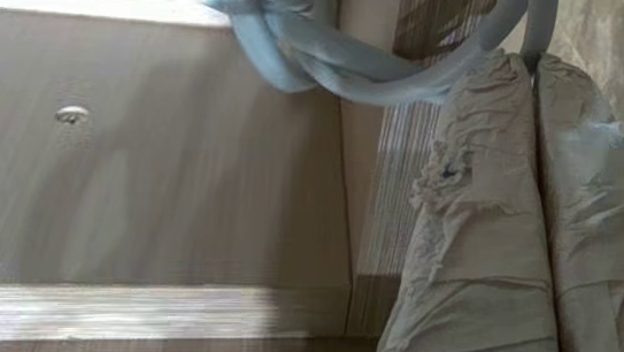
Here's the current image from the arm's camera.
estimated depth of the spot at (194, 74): 0.26 m.
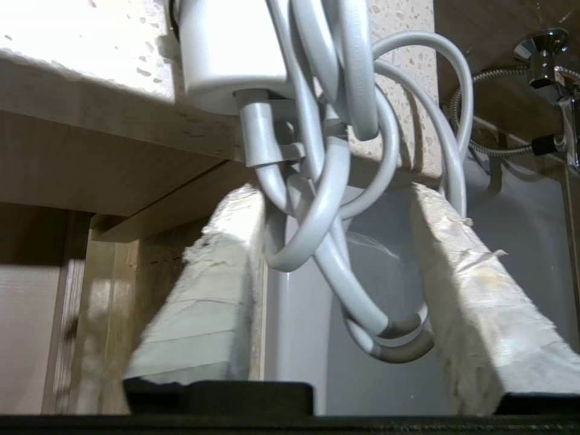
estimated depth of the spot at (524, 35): 0.48 m.
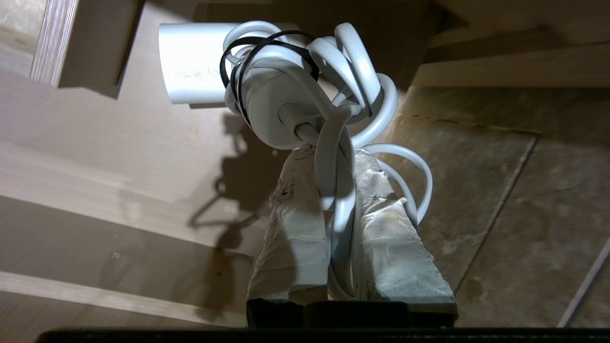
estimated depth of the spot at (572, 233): 0.22 m.
